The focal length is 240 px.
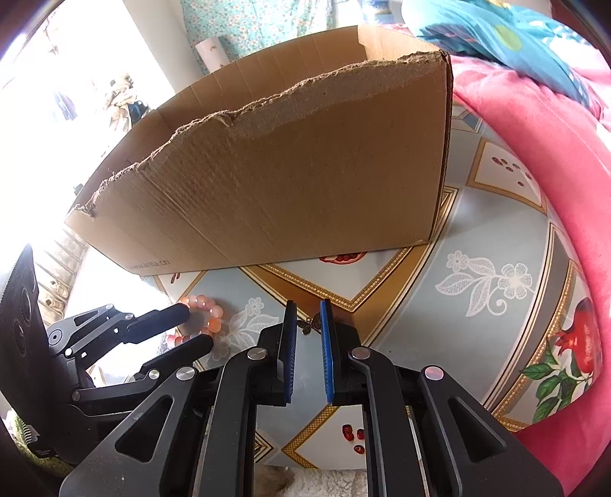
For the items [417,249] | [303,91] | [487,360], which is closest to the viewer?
[303,91]

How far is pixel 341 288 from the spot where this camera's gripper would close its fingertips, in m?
0.027

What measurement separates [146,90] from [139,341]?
199.0 cm

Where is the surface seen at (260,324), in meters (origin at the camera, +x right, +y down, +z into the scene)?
(-0.035, 0.050, 0.150)

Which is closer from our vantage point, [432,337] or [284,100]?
[284,100]

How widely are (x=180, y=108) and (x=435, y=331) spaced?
380 millimetres

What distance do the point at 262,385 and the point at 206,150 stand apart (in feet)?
0.306

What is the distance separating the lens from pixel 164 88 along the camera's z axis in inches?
45.20

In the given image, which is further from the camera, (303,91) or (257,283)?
(257,283)

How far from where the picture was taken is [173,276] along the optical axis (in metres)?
0.203

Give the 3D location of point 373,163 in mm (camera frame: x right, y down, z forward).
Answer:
(25, -36, 91)

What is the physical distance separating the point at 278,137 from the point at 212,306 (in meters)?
0.125

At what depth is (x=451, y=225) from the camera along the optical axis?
5.53 inches

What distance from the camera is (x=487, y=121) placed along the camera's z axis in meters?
0.189

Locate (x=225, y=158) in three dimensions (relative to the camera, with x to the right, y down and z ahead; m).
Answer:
(-0.038, -0.039, 0.090)

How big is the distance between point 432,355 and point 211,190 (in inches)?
5.70

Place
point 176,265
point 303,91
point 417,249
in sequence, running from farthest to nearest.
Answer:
1. point 176,265
2. point 417,249
3. point 303,91

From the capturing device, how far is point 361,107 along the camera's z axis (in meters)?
0.070

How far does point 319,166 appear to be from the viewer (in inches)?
3.72

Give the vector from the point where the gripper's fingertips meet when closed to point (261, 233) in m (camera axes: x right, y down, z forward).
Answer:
(-0.032, -0.047, 0.009)

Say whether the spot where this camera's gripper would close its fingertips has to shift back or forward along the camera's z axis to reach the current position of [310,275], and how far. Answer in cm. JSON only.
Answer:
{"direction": "forward", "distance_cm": 2.9}

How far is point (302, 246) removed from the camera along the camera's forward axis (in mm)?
149

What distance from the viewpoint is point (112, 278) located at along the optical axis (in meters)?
0.242

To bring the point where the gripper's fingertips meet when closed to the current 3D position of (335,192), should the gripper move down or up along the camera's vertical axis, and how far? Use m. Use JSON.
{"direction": "up", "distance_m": 0.064}

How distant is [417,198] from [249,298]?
129 millimetres

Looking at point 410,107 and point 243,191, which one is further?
point 243,191

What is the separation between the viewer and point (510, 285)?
9.9 cm
